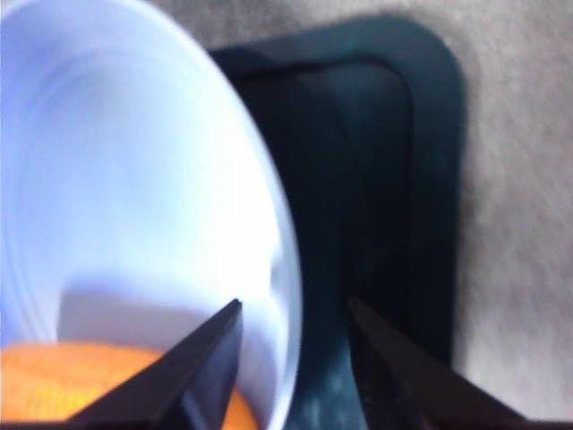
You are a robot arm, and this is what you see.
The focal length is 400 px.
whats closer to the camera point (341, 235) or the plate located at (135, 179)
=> point (341, 235)
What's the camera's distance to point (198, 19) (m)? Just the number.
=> 0.141
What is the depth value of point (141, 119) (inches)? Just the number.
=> 5.6
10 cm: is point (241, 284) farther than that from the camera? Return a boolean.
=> True
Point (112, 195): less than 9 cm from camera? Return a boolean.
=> False
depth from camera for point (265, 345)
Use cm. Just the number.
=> 12.8
